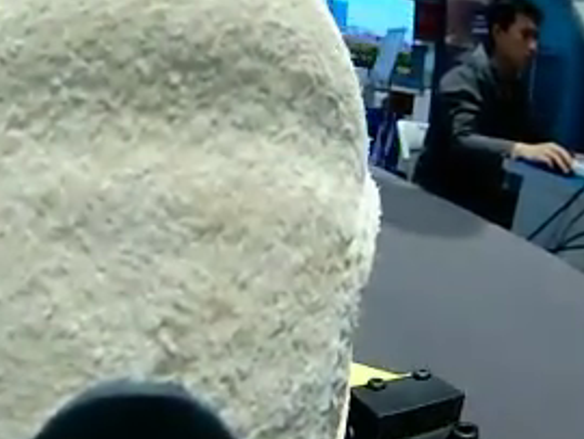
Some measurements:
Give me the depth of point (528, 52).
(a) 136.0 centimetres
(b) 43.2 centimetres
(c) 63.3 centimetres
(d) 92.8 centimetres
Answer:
a
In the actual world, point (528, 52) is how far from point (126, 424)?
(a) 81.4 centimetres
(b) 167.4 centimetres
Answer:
b
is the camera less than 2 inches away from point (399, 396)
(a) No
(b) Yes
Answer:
a
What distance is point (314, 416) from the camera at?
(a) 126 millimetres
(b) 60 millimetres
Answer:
b
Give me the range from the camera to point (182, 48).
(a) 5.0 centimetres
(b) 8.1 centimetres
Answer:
a
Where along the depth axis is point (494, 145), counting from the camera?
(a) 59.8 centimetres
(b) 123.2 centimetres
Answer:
b
